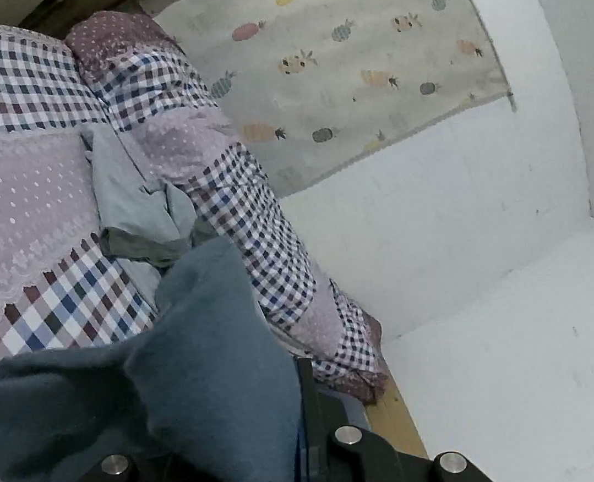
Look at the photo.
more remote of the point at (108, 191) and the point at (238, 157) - the point at (238, 157)
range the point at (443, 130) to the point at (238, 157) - 3.5 feet
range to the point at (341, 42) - 4.4 feet
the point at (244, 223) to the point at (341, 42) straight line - 3.2 feet
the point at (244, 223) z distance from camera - 3.6 feet
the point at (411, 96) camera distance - 4.8 feet
